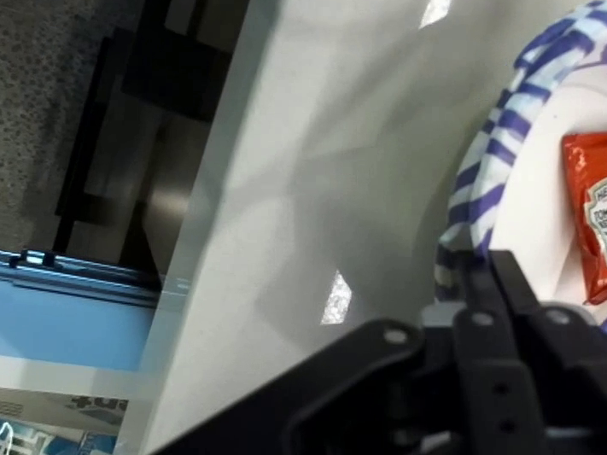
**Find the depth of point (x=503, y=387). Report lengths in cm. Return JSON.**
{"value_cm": 9.5}

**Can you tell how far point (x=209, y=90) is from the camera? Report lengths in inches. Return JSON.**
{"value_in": 11.3}

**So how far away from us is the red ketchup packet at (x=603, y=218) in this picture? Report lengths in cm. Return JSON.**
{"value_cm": 21.9}

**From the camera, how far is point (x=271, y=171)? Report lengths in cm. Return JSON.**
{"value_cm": 19.3}

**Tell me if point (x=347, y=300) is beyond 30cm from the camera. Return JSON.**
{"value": false}

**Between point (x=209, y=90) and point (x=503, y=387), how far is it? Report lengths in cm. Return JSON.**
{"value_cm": 22.4}

